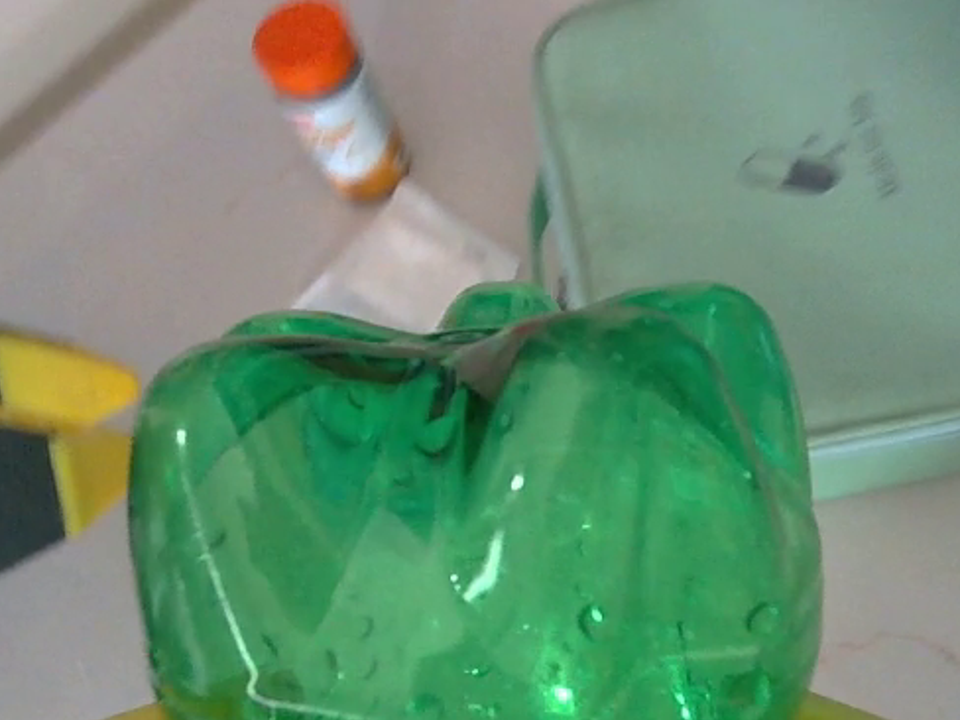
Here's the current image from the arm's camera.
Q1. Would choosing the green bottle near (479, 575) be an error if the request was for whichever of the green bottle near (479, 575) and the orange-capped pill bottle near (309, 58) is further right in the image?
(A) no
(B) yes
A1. (A)

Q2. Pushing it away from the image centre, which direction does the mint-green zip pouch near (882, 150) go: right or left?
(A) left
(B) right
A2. (B)

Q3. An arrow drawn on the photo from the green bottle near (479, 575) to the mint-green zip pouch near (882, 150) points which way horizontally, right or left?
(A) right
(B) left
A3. (A)

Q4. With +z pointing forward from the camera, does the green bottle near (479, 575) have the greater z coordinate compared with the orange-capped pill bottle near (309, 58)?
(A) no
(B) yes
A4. (A)

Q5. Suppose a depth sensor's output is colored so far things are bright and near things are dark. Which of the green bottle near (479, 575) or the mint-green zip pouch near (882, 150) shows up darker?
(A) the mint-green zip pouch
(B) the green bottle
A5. (B)

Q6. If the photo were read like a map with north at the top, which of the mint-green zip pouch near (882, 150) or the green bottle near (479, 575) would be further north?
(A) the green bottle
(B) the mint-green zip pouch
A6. (B)

